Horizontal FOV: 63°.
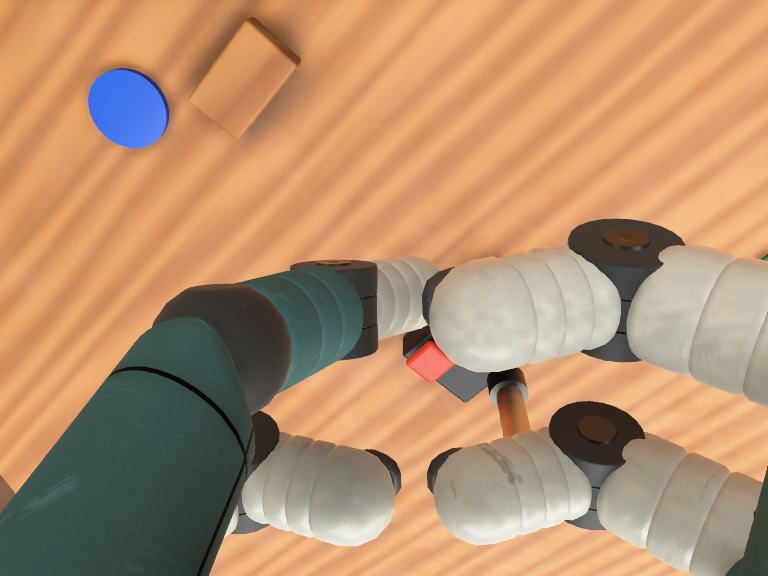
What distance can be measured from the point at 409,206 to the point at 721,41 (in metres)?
0.188

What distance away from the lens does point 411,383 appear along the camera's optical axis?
453 millimetres

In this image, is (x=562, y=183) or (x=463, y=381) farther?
(x=463, y=381)

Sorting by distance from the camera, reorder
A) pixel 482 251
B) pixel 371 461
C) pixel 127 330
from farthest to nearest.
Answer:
pixel 127 330
pixel 482 251
pixel 371 461

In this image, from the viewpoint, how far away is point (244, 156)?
14.68 inches

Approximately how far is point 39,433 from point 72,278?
152 mm

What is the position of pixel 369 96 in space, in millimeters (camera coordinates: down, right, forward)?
(-107, -8, 353)

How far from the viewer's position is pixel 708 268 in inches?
3.24

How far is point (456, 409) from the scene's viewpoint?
0.463 metres

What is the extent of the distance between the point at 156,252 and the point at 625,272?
0.369 meters

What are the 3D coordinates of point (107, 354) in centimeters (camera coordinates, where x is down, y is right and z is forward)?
(4.7, -19.7, 45.0)

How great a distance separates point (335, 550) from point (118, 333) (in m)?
0.265

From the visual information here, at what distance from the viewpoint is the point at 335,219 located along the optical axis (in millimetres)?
391

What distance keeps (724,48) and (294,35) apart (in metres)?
0.229

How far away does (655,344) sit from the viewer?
0.279 feet

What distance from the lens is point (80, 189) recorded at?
38.7cm

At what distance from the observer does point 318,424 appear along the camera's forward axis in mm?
475

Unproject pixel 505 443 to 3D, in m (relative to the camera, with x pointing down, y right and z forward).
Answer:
(0.027, 0.021, 0.110)

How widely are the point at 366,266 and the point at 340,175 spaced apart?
0.892 feet

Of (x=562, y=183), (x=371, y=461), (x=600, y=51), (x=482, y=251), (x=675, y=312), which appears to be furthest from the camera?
(x=482, y=251)

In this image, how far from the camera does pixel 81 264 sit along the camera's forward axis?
0.414m

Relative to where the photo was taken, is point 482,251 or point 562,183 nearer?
point 562,183

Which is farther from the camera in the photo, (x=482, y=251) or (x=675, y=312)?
(x=482, y=251)
